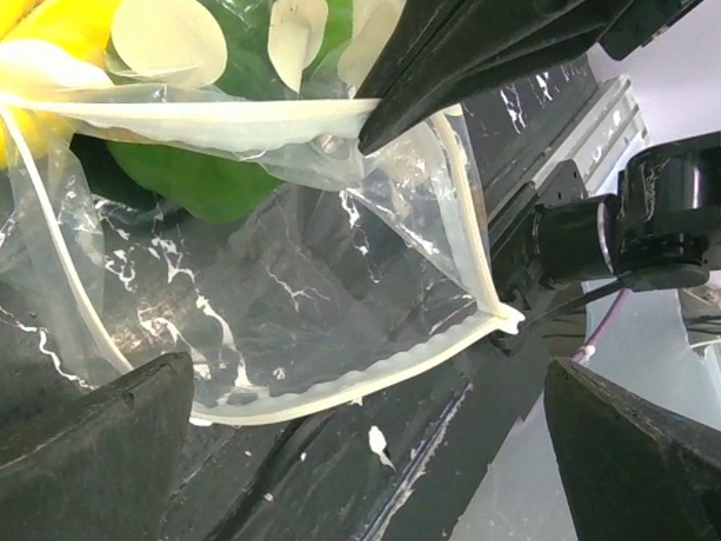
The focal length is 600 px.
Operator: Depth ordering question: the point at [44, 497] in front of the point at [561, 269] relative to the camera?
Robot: Yes.
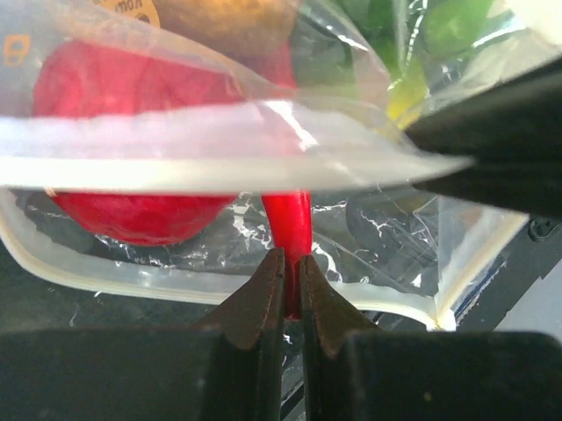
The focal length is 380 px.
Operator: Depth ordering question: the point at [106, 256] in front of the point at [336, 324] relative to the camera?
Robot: No.
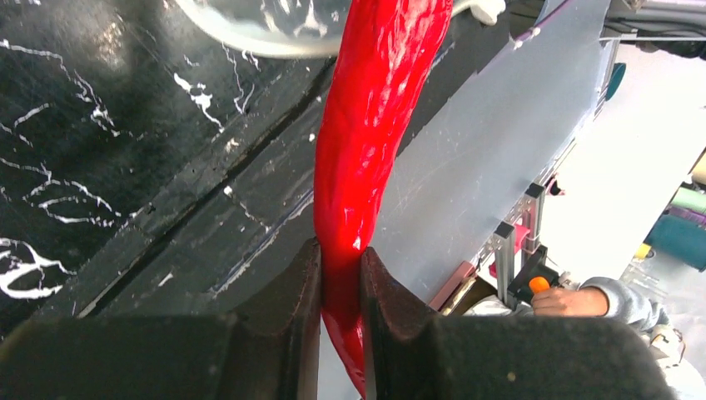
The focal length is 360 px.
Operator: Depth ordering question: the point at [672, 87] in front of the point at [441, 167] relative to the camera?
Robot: No.
